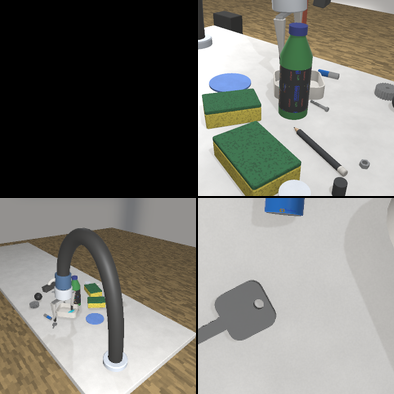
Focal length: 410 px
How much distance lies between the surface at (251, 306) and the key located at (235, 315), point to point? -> 7 mm.
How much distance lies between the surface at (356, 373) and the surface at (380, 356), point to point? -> 12 mm.
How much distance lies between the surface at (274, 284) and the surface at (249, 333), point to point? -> 21 mm.
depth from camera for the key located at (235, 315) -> 160 mm.
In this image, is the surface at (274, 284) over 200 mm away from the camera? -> No.
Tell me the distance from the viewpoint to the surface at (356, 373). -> 166 mm.
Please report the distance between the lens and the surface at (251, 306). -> 160 mm.
